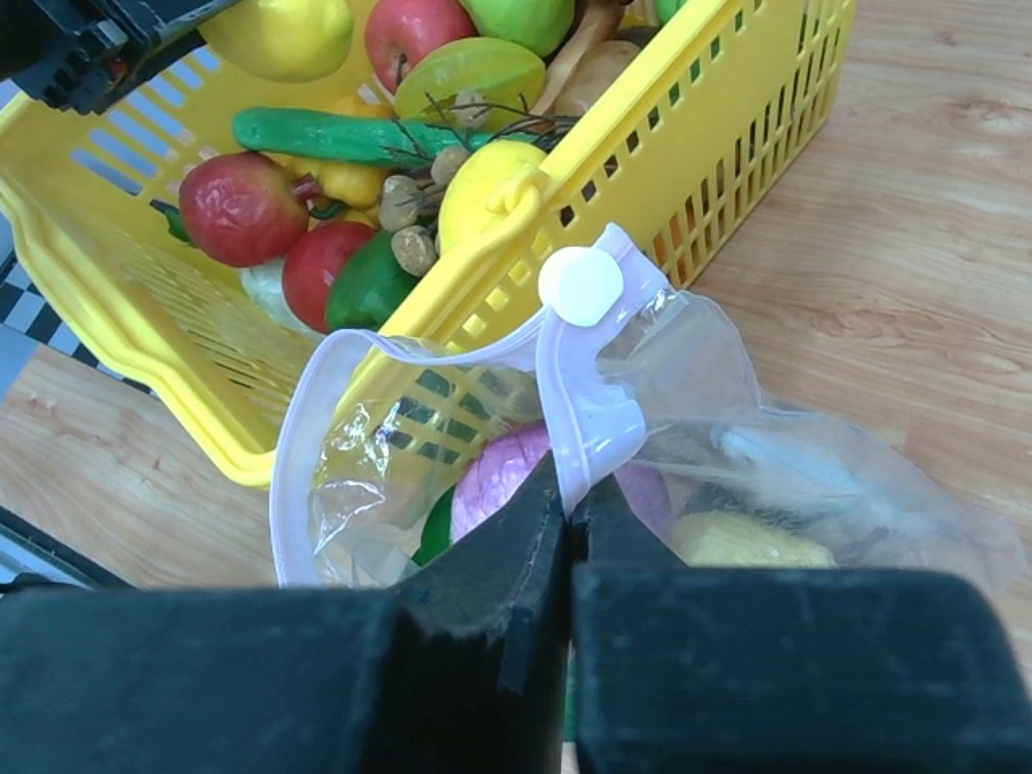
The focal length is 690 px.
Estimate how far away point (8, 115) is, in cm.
37.2
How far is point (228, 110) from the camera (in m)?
0.448
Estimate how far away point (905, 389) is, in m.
0.438
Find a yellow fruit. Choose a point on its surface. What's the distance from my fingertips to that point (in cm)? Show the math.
Where the fingertips would meet: at (576, 467), depth ≈ 14.9 cm
Yellow fruit: at (286, 39), depth ≈ 33.6 cm
Ahead = object depth - fingertip depth = 33.6 - 14.9 = 18.7 cm
Right of the fingertips ≈ -15.0 cm
Down from the fingertips ≈ -18.6 cm
Total distance = sqrt(ahead^2 + right^2 + down^2) = sqrt(18.7^2 + (-15.0)^2 + (-18.6)^2) = 30.3 cm
